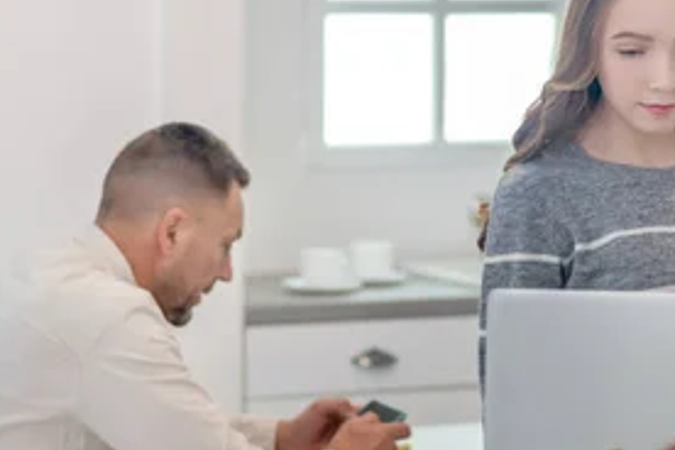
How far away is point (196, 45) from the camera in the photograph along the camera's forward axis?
14.7ft

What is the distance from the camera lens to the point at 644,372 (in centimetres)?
241

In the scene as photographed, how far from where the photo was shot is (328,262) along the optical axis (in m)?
4.82

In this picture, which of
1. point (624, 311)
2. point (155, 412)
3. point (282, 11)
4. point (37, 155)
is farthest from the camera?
point (282, 11)

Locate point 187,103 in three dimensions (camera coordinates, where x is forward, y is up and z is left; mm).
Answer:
(4495, 224, 279)

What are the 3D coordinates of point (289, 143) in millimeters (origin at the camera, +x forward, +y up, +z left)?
(5240, 177, 103)

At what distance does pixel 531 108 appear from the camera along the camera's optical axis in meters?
2.60

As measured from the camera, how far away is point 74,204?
14.5 feet

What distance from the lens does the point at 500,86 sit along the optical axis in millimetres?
5464

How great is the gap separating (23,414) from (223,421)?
28 cm

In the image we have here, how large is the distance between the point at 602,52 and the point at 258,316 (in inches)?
84.0

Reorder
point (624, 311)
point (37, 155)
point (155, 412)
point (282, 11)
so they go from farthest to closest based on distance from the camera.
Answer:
point (282, 11) → point (37, 155) → point (155, 412) → point (624, 311)

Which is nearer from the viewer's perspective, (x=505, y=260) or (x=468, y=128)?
(x=505, y=260)

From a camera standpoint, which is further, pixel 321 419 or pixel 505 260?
pixel 321 419

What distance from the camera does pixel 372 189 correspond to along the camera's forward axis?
5.33 metres

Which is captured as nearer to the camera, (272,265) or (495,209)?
(495,209)

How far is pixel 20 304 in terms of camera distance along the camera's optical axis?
3263 mm

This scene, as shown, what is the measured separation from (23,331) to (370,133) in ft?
7.18

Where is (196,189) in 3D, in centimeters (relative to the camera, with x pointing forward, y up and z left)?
(338, 5, 20)

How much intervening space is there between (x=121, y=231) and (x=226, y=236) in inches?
5.8

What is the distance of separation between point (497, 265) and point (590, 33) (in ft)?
0.89

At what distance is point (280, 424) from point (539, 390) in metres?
1.17

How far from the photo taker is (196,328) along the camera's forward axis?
15.0 ft
